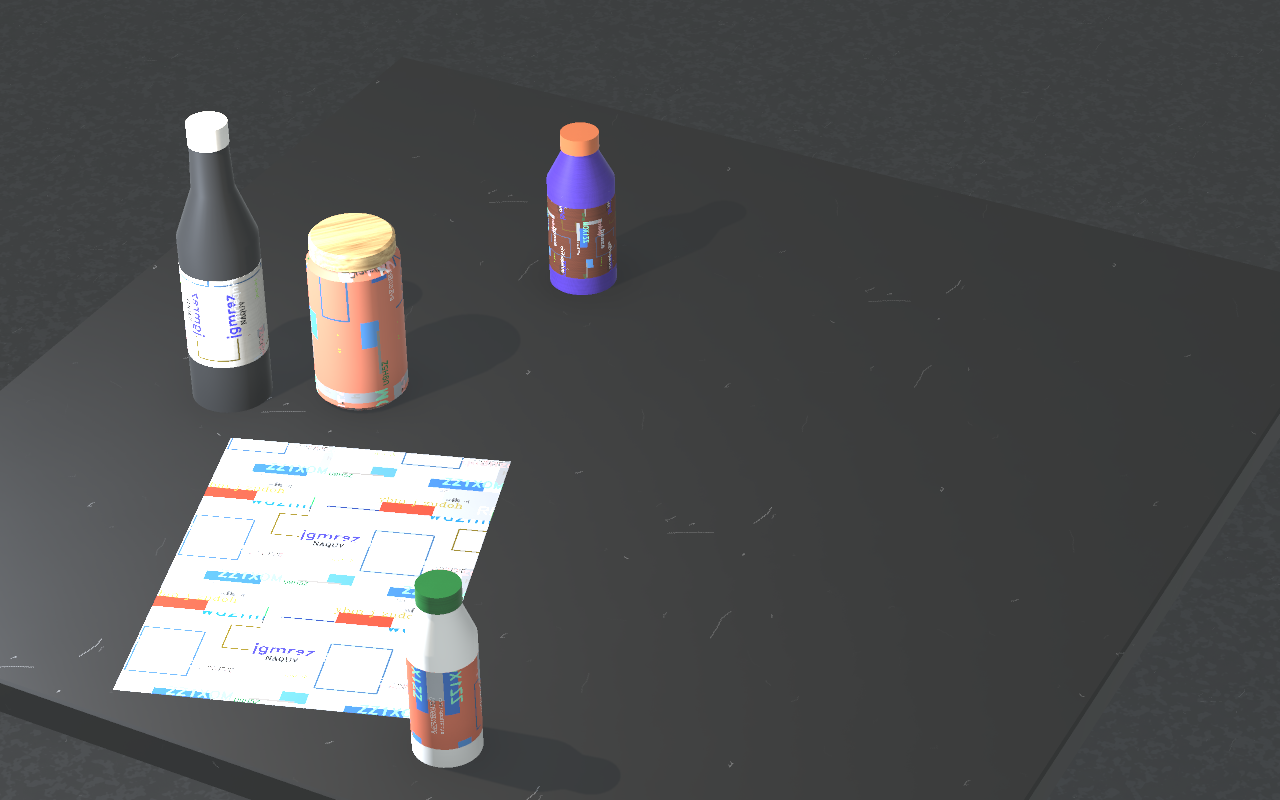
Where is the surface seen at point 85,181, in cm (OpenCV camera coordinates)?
(-70.3, -27.7, 433.0)

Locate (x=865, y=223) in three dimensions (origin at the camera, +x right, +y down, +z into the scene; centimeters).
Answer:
(18.2, -14.2, 275.1)

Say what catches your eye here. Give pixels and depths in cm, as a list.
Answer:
- bottle (221, 278): 247.4 cm

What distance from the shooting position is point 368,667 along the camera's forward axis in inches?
89.97

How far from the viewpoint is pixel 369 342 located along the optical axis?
250.1 cm

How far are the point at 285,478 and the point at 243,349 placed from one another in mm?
110

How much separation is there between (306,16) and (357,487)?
2.33 m

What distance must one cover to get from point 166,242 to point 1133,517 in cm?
203.8

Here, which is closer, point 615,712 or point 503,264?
point 615,712

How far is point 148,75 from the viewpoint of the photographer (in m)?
4.56

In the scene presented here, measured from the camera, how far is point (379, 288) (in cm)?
248.1

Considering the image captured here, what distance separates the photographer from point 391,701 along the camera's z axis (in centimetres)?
225.5

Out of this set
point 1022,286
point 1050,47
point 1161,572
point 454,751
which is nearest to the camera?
point 454,751

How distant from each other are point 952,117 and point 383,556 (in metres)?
2.18

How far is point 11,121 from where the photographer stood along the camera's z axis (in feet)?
14.64

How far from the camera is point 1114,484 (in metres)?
2.45

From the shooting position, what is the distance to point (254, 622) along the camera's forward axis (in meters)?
2.33
